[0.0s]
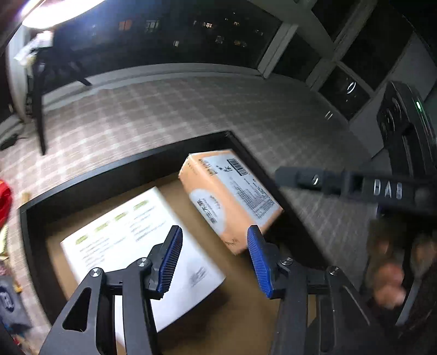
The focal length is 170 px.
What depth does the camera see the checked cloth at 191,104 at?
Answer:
13.5 inches.
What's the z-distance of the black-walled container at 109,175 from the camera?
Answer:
6.6 inches.
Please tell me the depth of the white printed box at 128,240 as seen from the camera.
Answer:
5.3 inches.
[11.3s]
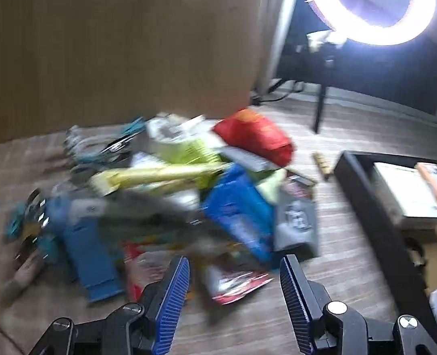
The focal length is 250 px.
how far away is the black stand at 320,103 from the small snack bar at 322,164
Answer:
5.9 inches.
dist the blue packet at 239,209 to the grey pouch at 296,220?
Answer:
3.1 inches.
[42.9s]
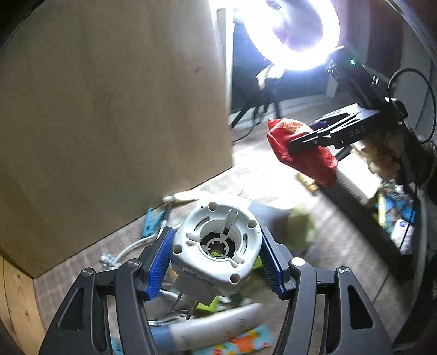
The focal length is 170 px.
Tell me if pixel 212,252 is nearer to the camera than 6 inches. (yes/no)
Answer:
Yes.
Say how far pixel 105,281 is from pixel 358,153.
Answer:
22.0 inches.
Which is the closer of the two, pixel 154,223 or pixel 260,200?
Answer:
Pixel 154,223.
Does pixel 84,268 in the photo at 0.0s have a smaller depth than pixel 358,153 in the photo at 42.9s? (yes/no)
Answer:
Yes.
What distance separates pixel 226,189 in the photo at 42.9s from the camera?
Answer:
12.7 inches.
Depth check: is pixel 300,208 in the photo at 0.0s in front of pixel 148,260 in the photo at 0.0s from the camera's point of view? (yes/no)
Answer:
No.
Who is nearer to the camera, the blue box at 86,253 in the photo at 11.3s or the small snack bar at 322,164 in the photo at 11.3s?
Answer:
The blue box.
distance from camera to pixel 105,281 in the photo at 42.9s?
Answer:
2.4 inches.
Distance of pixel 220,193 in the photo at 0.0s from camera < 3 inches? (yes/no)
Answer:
No.
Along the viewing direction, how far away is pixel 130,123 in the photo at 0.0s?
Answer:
10.2 inches.
